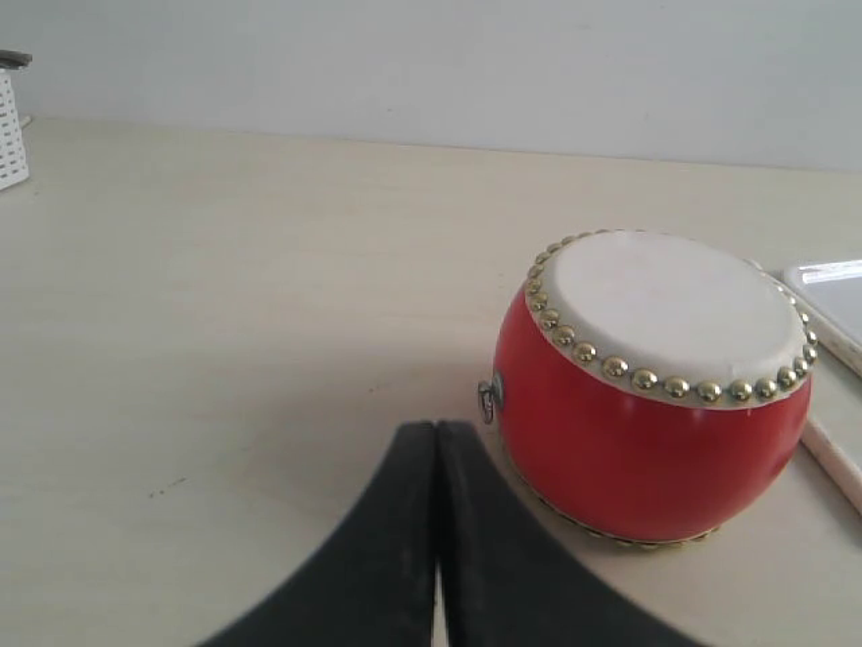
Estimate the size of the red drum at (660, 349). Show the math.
Real span ≈ 13.8 cm
Endpoints: (600, 531), (696, 243)
Span in pixels = sqrt((696 - 600)^2 + (531 - 243)^2) = 304 px
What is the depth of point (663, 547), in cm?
30.8
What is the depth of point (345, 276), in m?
0.47
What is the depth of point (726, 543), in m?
0.31
